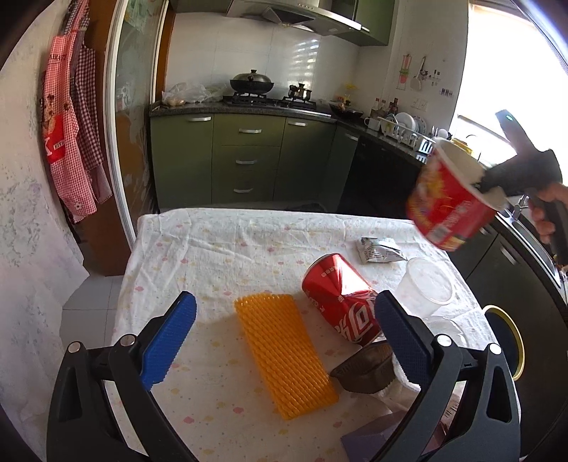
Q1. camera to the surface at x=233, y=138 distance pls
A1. 126.9 cm

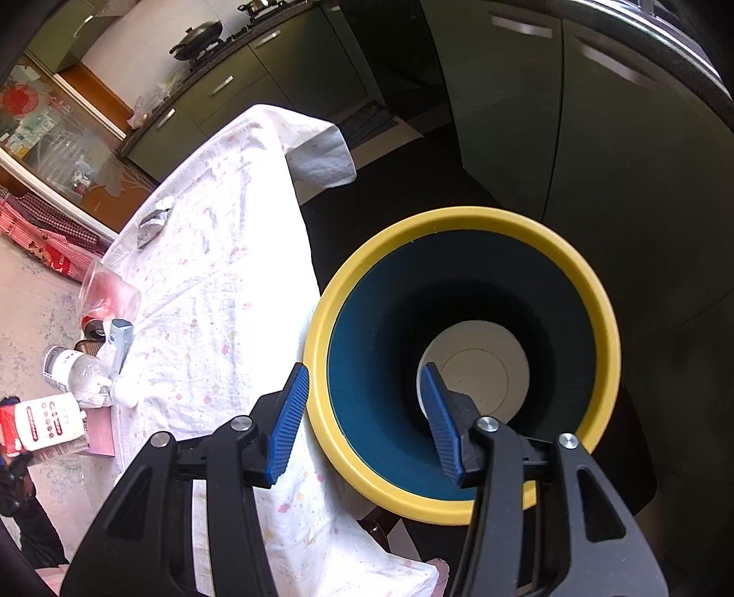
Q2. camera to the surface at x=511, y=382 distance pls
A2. 27.3 cm

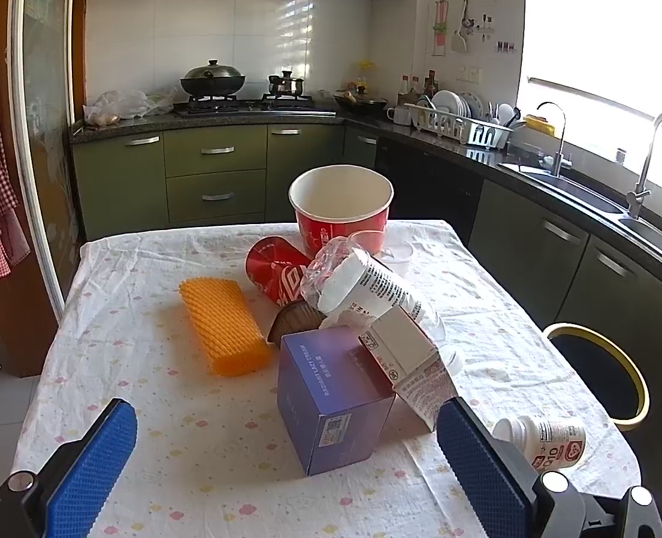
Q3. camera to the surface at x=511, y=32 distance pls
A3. 131.9 cm

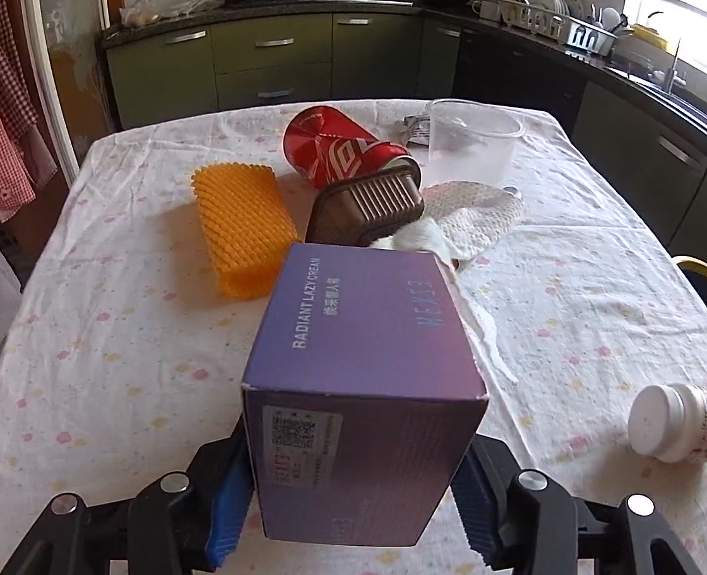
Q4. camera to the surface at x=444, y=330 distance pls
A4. 9.4 cm

